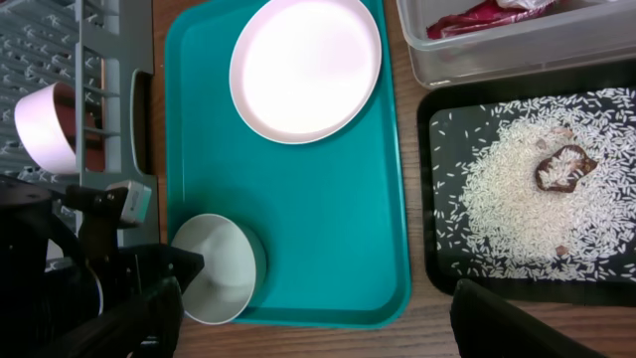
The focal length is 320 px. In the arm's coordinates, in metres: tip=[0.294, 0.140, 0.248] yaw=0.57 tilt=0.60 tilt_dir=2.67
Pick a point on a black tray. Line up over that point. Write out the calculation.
Black tray: at (594, 78)
Spot straight below the gripper: (396, 231)
Offset right in the image ≈ 0.171 m
Offset up in the image ≈ 0.137 m
Image right, in the arm's axes = (cos(yaw), sin(yaw)) = (cos(0.57), sin(0.57)) = (0.842, 0.540)
Image up, in the arm's axes = (-sin(yaw), cos(yaw)) = (-0.540, 0.842)
Move = offset right × image right + offset up × image up = 0.171 × (0.842, 0.540) + 0.137 × (-0.540, 0.842) = (0.070, 0.208) m
Target = tip + move = (0.294, 0.140) + (0.070, 0.208) = (0.364, 0.348) m
Length of the move = √(0.070² + 0.208²) = 0.219 m
Already lined up (within 0.02 m)? 0.219 ≥ 0.02, so no
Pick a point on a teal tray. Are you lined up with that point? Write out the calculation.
Teal tray: at (314, 194)
Spot straight below the gripper: (396, 231)
Offset right in the image ≈ -0.092 m
Offset up in the image ≈ 0.039 m
Image right, in the arm's axes = (cos(yaw), sin(yaw)) = (cos(0.57), sin(0.57)) = (0.842, 0.540)
Image up, in the arm's axes = (-sin(yaw), cos(yaw)) = (-0.540, 0.842)
Move = offset right × image right + offset up × image up = -0.092 × (0.842, 0.540) + 0.039 × (-0.540, 0.842) = (-0.099, -0.017) m
Target = tip + move = (0.294, 0.140) + (-0.099, -0.017) = (0.195, 0.123) m
Length of the move = √((-0.099)² + (-0.017)²) = 0.100 m
Lined up (within 0.02 m)? 0.100 ≥ 0.02, so no
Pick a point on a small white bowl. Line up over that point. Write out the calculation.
Small white bowl: at (226, 283)
Spot straight below the gripper: (396, 231)
Offset right in the image ≈ -0.206 m
Offset up in the image ≈ -0.070 m
Image right, in the arm's axes = (cos(yaw), sin(yaw)) = (cos(0.57), sin(0.57)) = (0.842, 0.540)
Image up, in the arm's axes = (-sin(yaw), cos(yaw)) = (-0.540, 0.842)
Move = offset right × image right + offset up × image up = -0.206 × (0.842, 0.540) + (-0.070) × (-0.540, 0.842) = (-0.136, -0.170) m
Target = tip + move = (0.294, 0.140) + (-0.136, -0.170) = (0.158, -0.030) m
Length of the move = √((-0.136)² + (-0.170)²) = 0.218 m
Already lined up (within 0.02 m)? 0.218 ≥ 0.02, so no
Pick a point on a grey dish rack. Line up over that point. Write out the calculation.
Grey dish rack: at (80, 59)
Spot straight below the gripper: (396, 231)
Offset right in the image ≈ -0.356 m
Offset up in the image ≈ 0.199 m
Image right, in the arm's axes = (cos(yaw), sin(yaw)) = (cos(0.57), sin(0.57)) = (0.842, 0.540)
Image up, in the arm's axes = (-sin(yaw), cos(yaw)) = (-0.540, 0.842)
Move = offset right × image right + offset up × image up = -0.356 × (0.842, 0.540) + 0.199 × (-0.540, 0.842) = (-0.407, -0.025) m
Target = tip + move = (0.294, 0.140) + (-0.407, -0.025) = (-0.113, 0.115) m
Length of the move = √((-0.407)² + (-0.025)²) = 0.408 m
Already lined up (within 0.02 m)? 0.408 ≥ 0.02, so no
